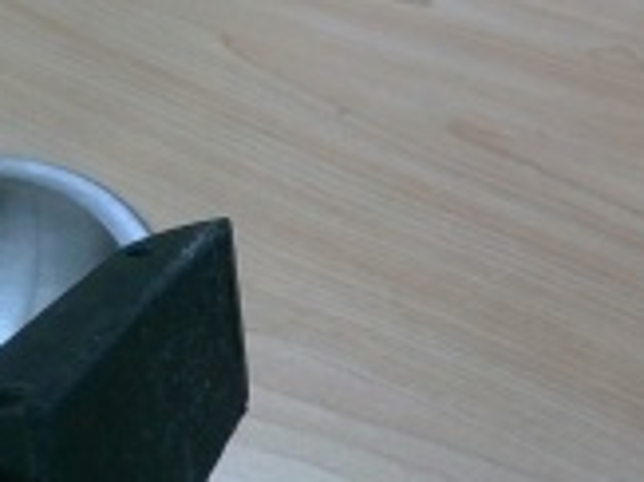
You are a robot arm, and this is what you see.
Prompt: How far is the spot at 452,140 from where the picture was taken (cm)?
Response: ~27.4 cm

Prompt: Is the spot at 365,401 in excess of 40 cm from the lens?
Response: No

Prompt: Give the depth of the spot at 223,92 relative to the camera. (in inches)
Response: ~11.7 in

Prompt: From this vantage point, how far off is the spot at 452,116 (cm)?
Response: ~28.0 cm

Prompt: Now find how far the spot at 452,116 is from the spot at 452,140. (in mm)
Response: ~11 mm

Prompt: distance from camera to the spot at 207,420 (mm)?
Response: ~93 mm

